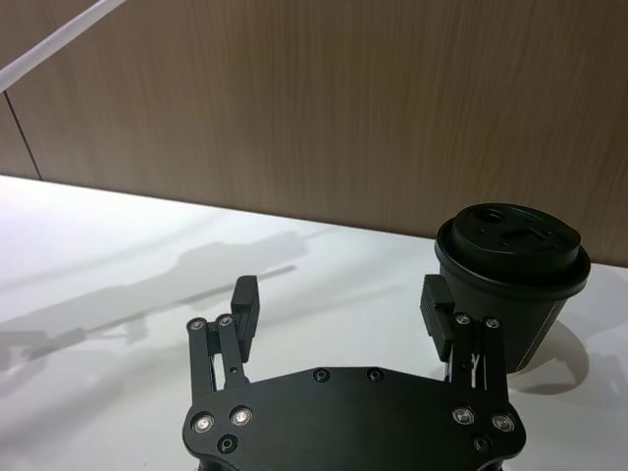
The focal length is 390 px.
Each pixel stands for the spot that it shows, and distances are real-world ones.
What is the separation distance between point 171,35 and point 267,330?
323 millimetres

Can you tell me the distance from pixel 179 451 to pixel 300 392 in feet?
0.534

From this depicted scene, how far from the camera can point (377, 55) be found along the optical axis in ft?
1.160

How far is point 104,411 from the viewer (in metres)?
0.260

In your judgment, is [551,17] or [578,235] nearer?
[578,235]

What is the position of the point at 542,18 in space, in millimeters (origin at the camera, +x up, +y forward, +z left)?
(173, 303, -180)

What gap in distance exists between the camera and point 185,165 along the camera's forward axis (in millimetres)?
483

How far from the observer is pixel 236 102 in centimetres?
42.0

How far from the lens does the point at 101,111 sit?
480mm

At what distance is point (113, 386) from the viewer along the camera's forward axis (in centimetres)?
27.7

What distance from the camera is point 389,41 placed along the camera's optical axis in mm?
345

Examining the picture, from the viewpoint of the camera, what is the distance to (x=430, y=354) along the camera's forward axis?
0.299 m

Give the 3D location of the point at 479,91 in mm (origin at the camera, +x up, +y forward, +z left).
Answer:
(128, 342, -146)

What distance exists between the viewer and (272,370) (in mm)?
289

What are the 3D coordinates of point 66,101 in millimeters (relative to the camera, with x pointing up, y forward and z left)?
(172, 489, 320)

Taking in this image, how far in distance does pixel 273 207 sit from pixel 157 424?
0.277 metres

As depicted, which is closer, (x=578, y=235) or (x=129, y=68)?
(x=578, y=235)

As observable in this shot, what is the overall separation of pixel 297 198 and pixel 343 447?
1.187ft

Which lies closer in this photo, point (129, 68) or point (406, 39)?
point (406, 39)

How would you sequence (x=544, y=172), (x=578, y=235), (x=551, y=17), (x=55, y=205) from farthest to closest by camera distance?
1. (x=55, y=205)
2. (x=544, y=172)
3. (x=551, y=17)
4. (x=578, y=235)

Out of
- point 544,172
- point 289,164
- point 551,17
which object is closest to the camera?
point 551,17

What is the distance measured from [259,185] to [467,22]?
0.270 metres

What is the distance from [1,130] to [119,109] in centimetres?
22.4
